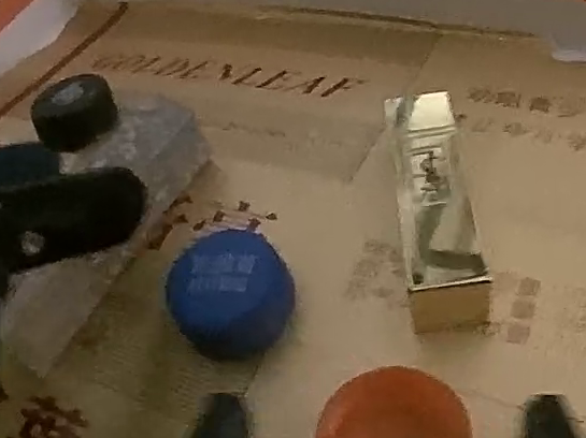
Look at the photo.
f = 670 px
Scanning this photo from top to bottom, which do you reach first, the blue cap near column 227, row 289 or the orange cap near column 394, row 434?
The blue cap

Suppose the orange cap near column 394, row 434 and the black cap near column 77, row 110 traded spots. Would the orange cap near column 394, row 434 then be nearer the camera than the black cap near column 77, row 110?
No

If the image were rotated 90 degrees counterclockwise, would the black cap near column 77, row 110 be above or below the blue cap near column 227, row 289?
Below

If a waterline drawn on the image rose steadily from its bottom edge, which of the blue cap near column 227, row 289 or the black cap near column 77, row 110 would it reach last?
The black cap

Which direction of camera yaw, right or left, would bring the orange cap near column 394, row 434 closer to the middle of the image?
Right

